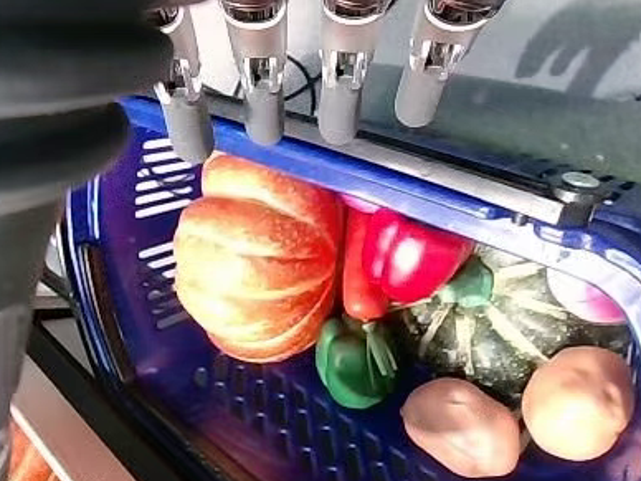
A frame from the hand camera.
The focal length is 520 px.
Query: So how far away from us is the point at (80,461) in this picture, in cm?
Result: Roughly 40.2 cm from the viewpoint.
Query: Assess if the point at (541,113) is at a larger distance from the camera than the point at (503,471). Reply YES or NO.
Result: YES
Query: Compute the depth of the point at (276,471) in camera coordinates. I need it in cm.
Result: Depth: 42.3 cm.
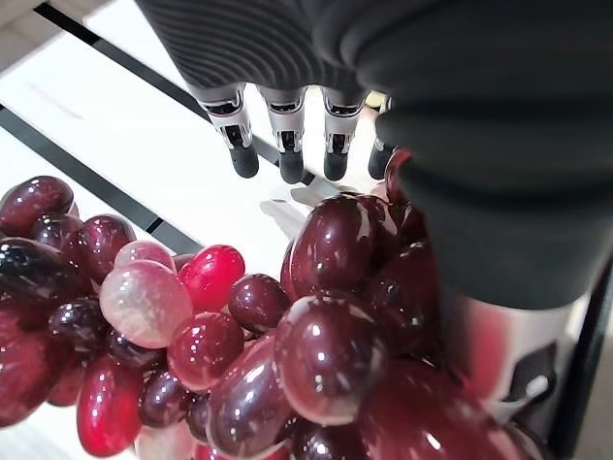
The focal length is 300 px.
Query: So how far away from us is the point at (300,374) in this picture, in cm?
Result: Roughly 6.1 cm from the viewpoint.
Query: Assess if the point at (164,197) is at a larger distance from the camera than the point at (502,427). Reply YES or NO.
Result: YES
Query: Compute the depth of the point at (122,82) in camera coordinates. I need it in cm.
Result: Depth: 21.2 cm.
